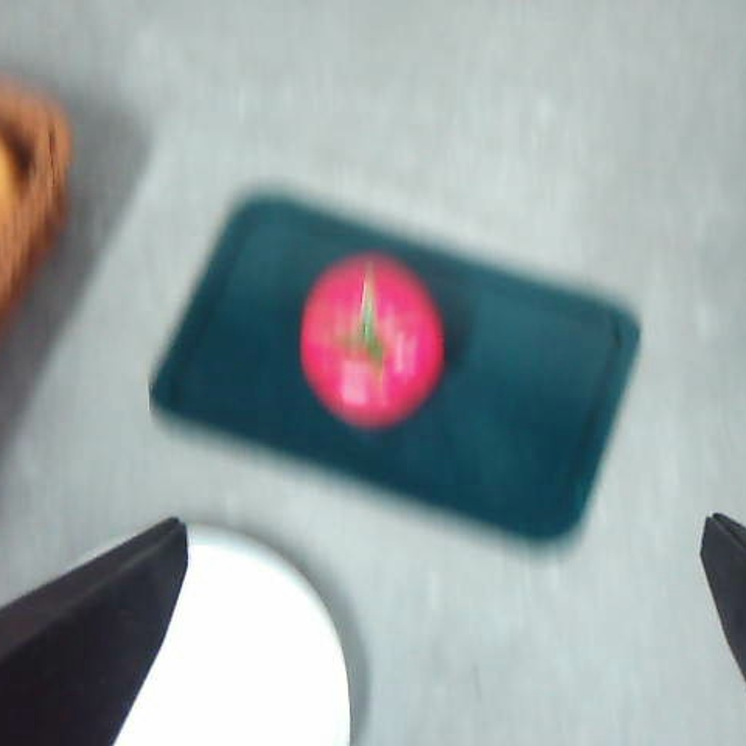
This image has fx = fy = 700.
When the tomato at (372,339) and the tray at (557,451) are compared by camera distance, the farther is the tray.
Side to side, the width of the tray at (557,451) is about 15.0 centimetres.
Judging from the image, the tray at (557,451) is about 26.3 centimetres long.
